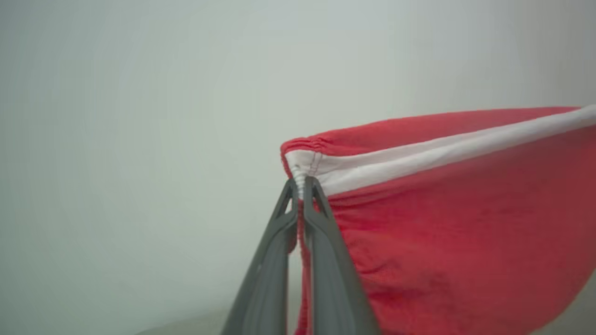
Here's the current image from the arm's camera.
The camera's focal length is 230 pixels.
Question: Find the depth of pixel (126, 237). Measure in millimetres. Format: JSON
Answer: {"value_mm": 532}

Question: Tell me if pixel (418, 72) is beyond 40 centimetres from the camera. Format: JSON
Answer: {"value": true}

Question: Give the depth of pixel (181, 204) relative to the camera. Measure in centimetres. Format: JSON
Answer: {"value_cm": 55}

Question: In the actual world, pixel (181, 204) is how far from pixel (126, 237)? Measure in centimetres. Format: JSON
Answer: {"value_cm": 15}

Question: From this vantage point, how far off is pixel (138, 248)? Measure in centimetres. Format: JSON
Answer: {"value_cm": 54}

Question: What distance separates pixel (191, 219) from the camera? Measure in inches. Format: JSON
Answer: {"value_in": 22}

